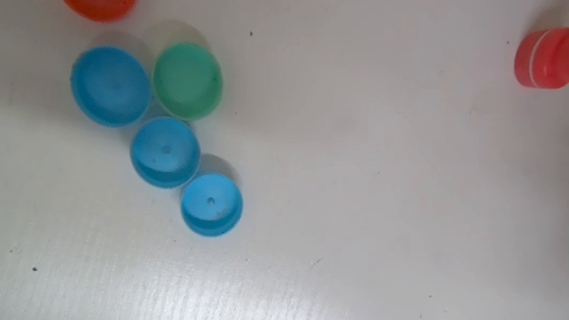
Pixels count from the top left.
### Looking at the picture, what's the actual width of the blue cap seen at (109, 80) (cm)? Number only.
2.6

### Depth reading at the blue cap seen at (109, 80) (cm)? Number only.
13.0

